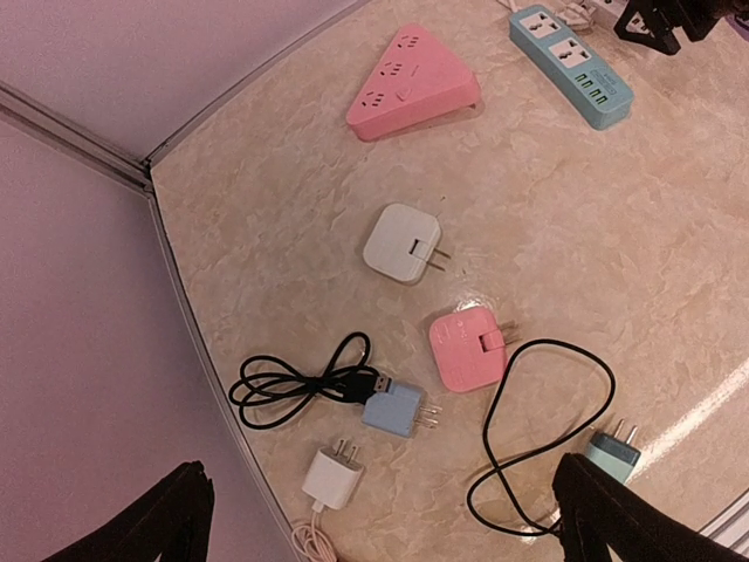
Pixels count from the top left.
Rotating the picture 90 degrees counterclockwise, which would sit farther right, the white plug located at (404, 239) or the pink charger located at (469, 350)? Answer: the pink charger
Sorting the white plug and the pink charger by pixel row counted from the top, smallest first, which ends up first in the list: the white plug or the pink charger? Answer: the white plug
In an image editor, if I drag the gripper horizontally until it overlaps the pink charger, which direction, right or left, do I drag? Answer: right
